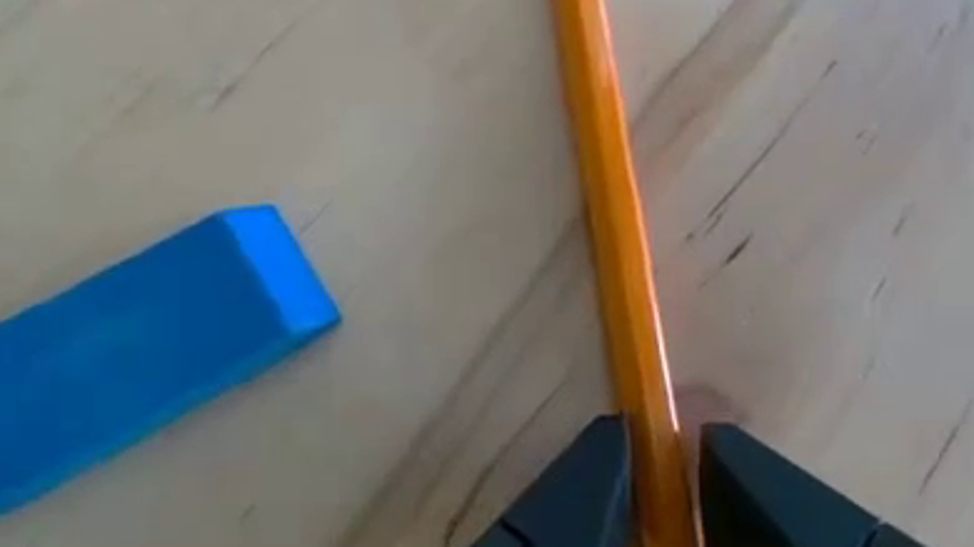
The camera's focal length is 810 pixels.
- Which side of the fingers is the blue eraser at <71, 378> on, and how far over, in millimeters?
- Left 66 millimeters.
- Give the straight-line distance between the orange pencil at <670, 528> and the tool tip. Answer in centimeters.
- 1.4 centimeters.
